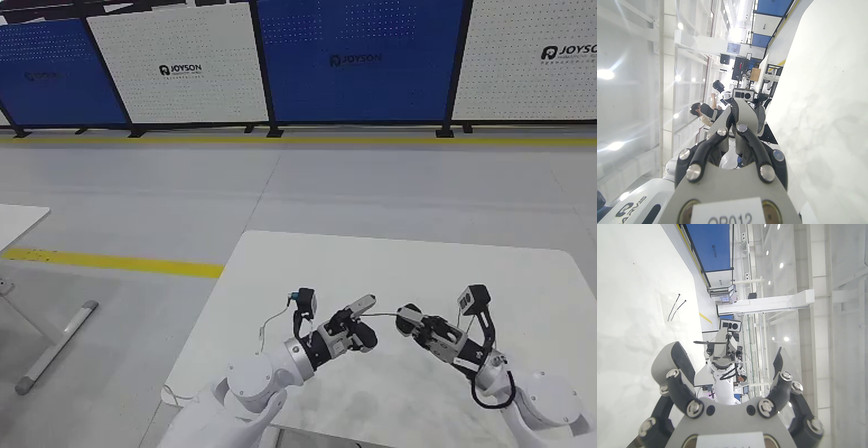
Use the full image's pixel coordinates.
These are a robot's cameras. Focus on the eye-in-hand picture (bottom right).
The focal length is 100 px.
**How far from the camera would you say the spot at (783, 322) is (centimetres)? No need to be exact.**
Maybe 400cm.

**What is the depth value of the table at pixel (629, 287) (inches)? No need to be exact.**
Somewhere near 8in.

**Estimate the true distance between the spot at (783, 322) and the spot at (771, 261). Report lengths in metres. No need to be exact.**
Estimated: 2.58m.

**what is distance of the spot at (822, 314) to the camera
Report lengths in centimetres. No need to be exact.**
274cm from the camera.

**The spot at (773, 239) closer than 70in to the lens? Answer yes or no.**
no

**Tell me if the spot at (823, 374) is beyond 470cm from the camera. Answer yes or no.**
no

